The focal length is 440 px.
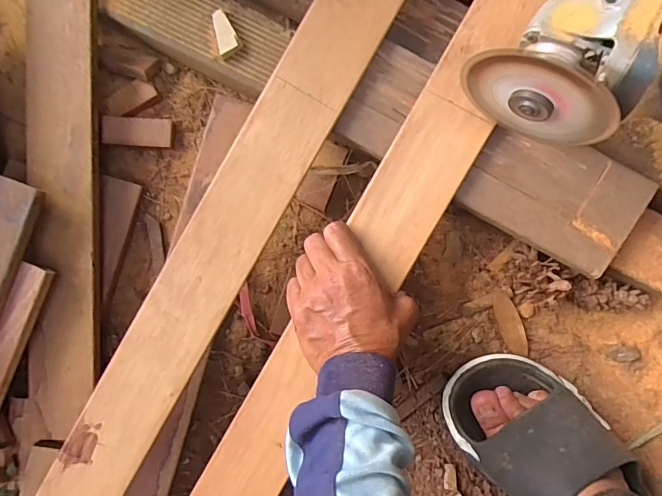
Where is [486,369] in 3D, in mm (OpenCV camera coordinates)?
(143, 111, 403)

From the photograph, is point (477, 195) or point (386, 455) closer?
point (386, 455)

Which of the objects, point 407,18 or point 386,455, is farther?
point 407,18

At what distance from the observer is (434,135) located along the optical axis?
0.362m

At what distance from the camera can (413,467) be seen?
421mm

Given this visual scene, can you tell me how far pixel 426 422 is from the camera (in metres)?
0.418

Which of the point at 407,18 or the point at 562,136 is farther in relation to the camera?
the point at 407,18

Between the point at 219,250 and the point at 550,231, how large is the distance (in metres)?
0.276

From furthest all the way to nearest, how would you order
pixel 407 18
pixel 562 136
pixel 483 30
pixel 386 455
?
pixel 407 18, pixel 483 30, pixel 562 136, pixel 386 455

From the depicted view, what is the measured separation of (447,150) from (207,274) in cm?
22.6

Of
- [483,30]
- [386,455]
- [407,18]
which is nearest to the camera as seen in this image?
[386,455]

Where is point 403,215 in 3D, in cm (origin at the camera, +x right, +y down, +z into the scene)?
(6.1, -2.7, 36.5)

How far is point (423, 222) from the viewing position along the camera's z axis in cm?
36.3

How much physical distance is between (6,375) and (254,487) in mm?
242

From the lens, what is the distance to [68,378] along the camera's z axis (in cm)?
40.5

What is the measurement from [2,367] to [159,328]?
0.154m

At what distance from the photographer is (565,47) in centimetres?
28.1

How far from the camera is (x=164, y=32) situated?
1.360ft

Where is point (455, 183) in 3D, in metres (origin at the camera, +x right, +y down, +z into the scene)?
(0.102, -0.053, 0.360)

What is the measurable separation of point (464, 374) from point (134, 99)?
16.40 inches

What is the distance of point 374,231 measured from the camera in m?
0.366

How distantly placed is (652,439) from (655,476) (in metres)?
0.033

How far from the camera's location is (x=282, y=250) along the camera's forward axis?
17.30 inches
